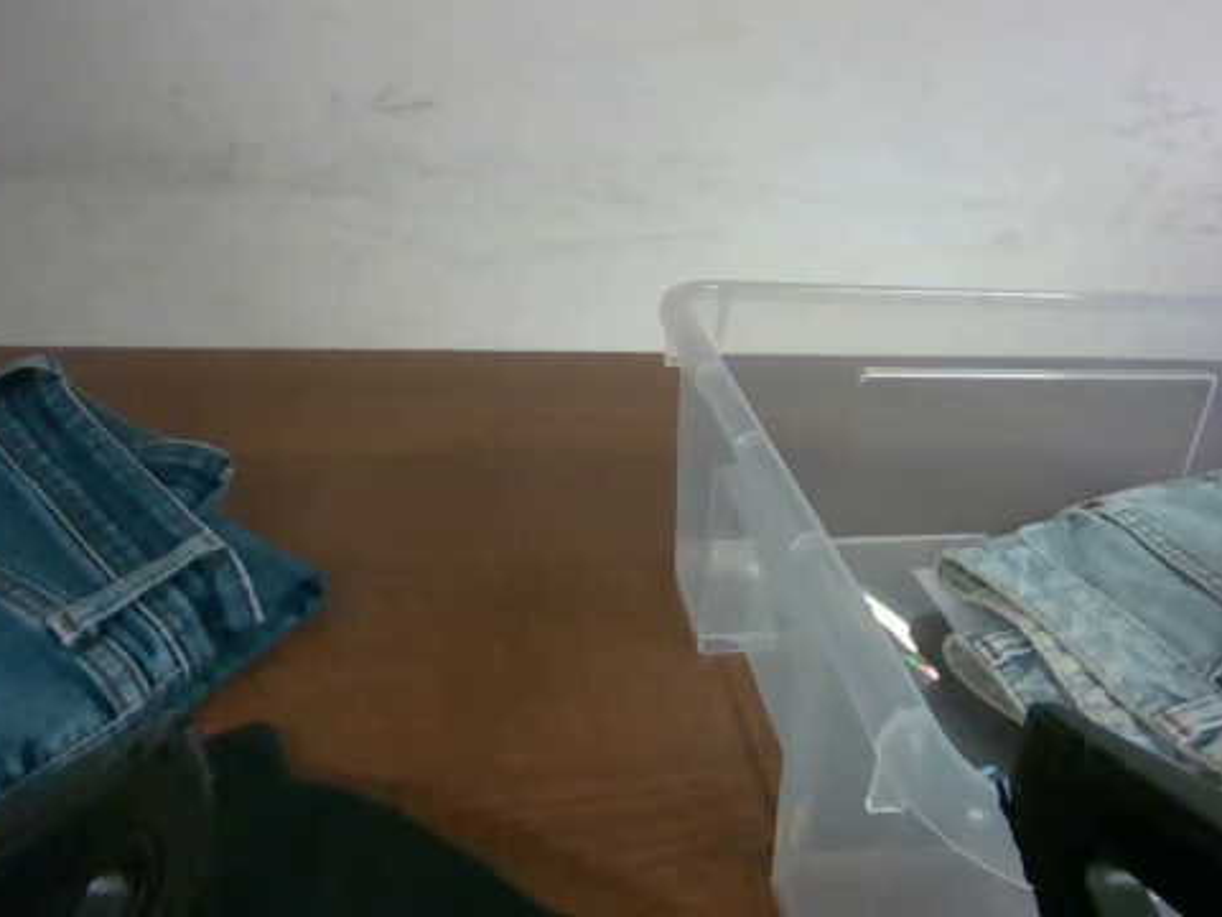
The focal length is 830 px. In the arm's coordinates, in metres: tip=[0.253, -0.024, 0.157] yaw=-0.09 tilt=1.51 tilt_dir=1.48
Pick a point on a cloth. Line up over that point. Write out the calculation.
Cloth: pixel (350, 854)
Going straight down, the gripper lands: below the image
Error right in the image ≈ -0.072 m
Error up in the image ≈ 0.096 m
Image right, in the arm's axes = (cos(yaw), sin(yaw)) = (cos(-0.09), sin(-0.09)) = (0.996, -0.090)
Image up, in the arm's axes = (-sin(yaw), cos(yaw)) = (0.090, 0.996)
Move = error right * image right + error up * image up = -0.072 * (0.996, -0.090) + 0.096 * (0.090, 0.996) = (-0.063, 0.102) m
Target = tip + move = (0.253, -0.024) + (-0.063, 0.102) = (0.190, 0.078) m
Distance to move = sqrt((-0.063)^2 + 0.102^2) = 0.120 m
Already lined up (within 0.02 m)? 0.120 >= 0.02, so no
